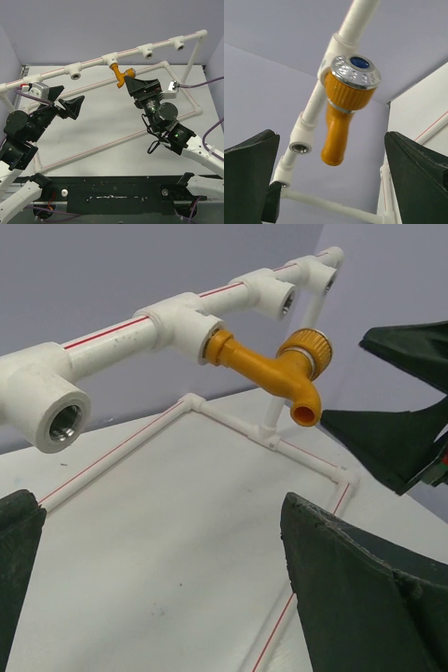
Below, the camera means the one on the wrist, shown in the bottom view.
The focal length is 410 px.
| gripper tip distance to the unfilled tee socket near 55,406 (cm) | 7.8 |
